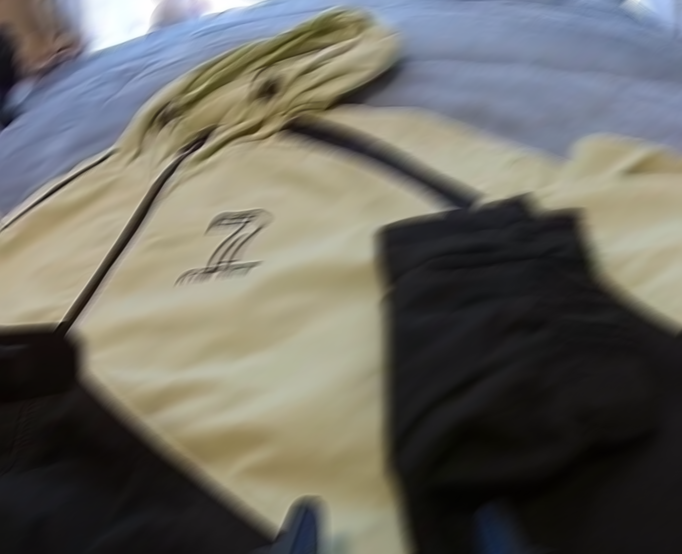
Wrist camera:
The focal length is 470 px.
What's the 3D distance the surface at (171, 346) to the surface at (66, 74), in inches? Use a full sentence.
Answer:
Measured in 3D, the distance from the surface at (171, 346) to the surface at (66, 74) is 51.4 inches.
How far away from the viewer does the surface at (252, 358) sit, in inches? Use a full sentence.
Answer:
Along the camera's viewing axis, the surface at (252, 358) is 8.0 inches out.
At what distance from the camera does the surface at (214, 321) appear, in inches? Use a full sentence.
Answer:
The distance from the camera to the surface at (214, 321) is 9.0 inches.
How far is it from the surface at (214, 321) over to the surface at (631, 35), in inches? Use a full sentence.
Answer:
From the surface at (214, 321) to the surface at (631, 35) it is 27.7 inches.
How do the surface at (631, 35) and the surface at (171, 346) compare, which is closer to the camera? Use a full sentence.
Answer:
Looking at the surface at (631, 35) and the surface at (171, 346), what sits nearer the lens is the surface at (171, 346).
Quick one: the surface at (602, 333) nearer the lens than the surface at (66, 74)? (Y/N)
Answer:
Y
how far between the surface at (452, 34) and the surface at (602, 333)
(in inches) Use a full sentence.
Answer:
The surface at (602, 333) lies at a distance from the surface at (452, 34) of about 21.1 inches.
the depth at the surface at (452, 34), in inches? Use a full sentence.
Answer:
Measured from the camera, the surface at (452, 34) is 21.7 inches away.
